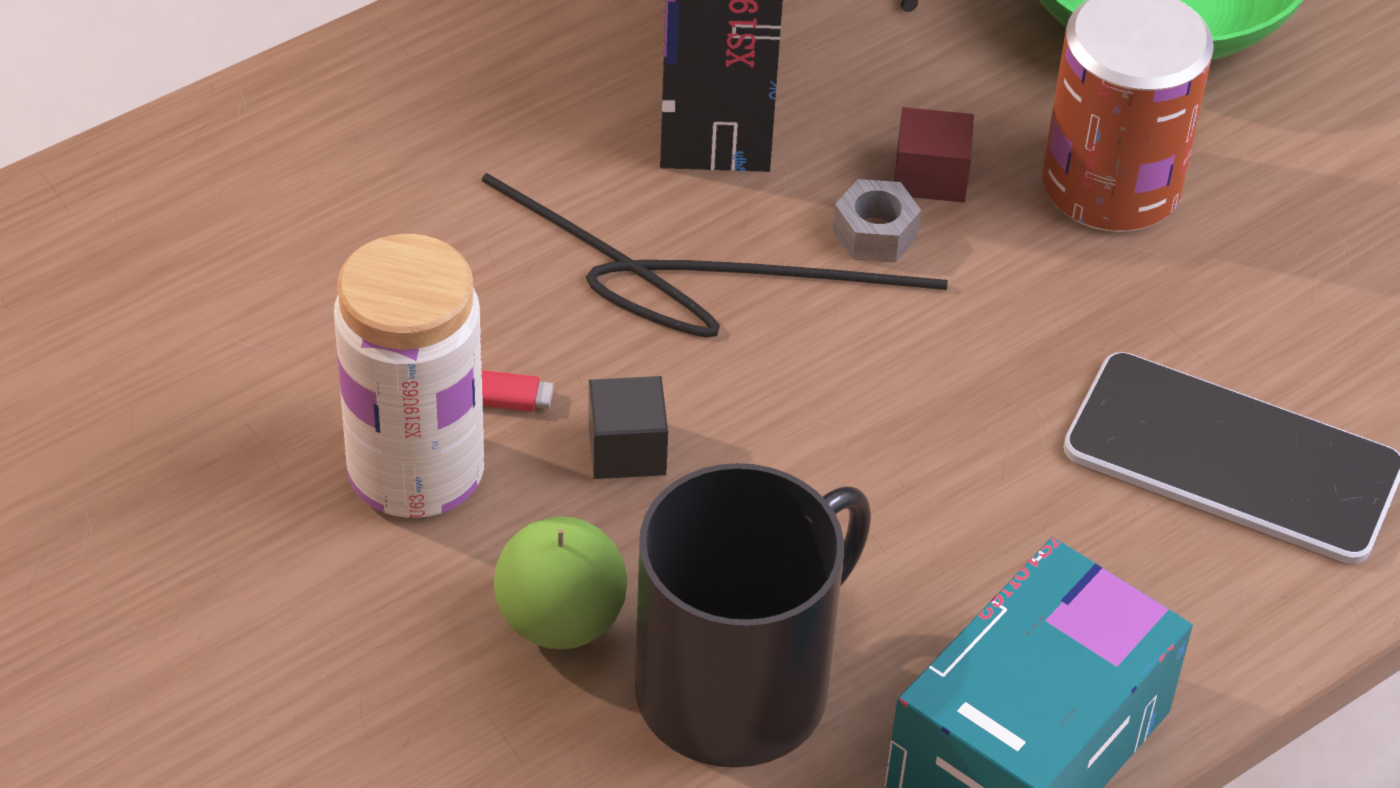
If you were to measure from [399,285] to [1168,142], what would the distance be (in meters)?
0.419

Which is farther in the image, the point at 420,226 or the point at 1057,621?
the point at 420,226

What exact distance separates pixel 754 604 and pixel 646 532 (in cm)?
11.6

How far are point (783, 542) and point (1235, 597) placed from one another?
8.94 inches

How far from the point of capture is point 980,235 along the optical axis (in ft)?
5.187

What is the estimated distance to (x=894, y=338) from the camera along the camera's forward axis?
153.2 centimetres

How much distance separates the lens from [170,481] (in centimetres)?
145.6

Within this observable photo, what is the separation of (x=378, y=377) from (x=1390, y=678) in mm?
1044

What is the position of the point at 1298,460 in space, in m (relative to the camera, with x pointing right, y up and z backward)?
(0.291, -0.032, -1.478)

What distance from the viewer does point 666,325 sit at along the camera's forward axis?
1529 millimetres

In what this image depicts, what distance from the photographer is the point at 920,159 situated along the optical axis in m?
1.576

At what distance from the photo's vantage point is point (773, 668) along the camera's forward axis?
51.46 inches

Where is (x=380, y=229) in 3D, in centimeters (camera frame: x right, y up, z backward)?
(-16.5, 8.5, -156.9)

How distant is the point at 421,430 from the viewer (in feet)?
4.565

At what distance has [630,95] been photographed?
5.382ft

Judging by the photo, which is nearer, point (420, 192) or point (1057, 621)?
point (1057, 621)

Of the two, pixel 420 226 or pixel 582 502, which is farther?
pixel 420 226
